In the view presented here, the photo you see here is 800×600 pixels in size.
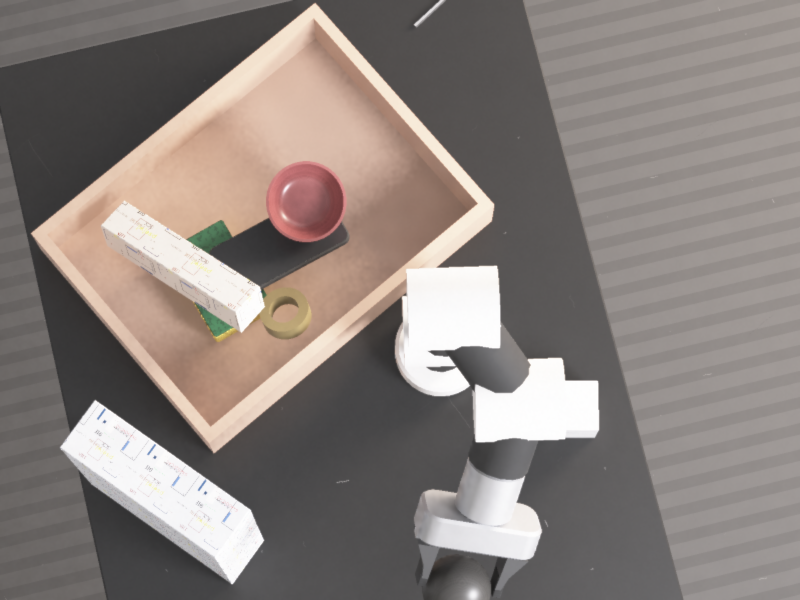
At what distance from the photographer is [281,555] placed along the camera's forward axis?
2.71 metres

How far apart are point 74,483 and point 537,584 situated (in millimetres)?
1146

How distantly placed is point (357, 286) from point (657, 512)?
0.41 metres

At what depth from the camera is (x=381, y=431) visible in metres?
2.74

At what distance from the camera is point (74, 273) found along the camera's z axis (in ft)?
8.86

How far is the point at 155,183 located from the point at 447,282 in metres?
0.63

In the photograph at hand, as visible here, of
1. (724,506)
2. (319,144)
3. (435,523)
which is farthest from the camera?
(724,506)

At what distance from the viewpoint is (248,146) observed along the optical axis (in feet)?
9.20

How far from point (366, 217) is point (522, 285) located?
0.19 m

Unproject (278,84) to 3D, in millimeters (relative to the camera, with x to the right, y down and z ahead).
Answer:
(-136, -241, 2819)

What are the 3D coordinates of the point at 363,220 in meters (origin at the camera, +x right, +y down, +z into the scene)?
(-0.040, -0.088, 2.787)

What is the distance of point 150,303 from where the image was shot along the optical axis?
2767mm

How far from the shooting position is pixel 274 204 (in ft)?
8.92

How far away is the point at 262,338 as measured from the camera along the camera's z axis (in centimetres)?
275.9

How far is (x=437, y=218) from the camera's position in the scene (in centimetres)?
278.8

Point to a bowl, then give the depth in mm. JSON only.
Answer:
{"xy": [306, 201], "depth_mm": 2731}

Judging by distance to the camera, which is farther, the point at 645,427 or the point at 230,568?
the point at 645,427

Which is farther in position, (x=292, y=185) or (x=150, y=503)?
(x=292, y=185)
